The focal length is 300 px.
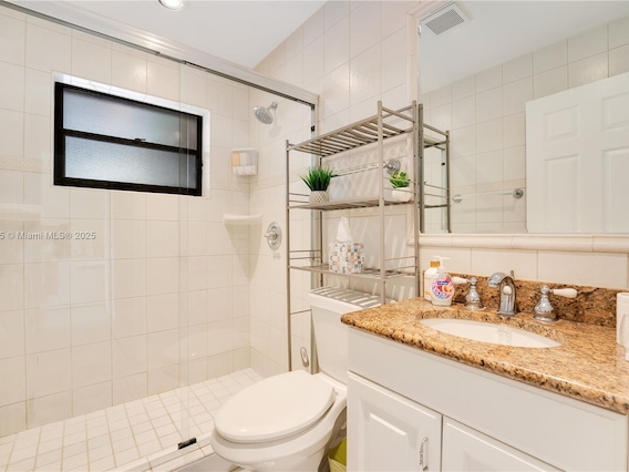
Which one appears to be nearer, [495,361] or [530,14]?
[495,361]

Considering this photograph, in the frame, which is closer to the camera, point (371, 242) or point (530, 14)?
point (530, 14)

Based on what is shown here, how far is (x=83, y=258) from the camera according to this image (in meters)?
1.65

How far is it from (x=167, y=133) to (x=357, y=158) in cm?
123

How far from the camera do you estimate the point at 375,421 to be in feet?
2.86

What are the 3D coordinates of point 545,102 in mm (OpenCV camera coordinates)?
(735, -425, 988)

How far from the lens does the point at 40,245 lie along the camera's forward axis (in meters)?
1.52

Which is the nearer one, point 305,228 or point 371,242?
point 371,242

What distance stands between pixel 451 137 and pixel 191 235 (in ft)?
5.11

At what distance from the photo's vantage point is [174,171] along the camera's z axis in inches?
76.3

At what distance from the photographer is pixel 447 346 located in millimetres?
703

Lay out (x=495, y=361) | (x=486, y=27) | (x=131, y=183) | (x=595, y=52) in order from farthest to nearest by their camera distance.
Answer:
1. (x=131, y=183)
2. (x=486, y=27)
3. (x=595, y=52)
4. (x=495, y=361)

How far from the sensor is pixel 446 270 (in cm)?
114

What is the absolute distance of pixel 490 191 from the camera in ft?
3.64

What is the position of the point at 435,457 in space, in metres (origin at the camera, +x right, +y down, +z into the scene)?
(0.29, 0.53, 0.73)

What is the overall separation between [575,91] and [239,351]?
2.18 metres

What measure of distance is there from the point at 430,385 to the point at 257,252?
1.53 m

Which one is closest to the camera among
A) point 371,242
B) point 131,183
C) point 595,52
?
point 595,52

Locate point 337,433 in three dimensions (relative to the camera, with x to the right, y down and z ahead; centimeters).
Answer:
(9, 80, 123)

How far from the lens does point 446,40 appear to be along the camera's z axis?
48.0 inches

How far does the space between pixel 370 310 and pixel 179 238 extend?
4.62 ft

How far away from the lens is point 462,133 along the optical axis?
3.90 feet

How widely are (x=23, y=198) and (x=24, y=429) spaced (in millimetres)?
1155
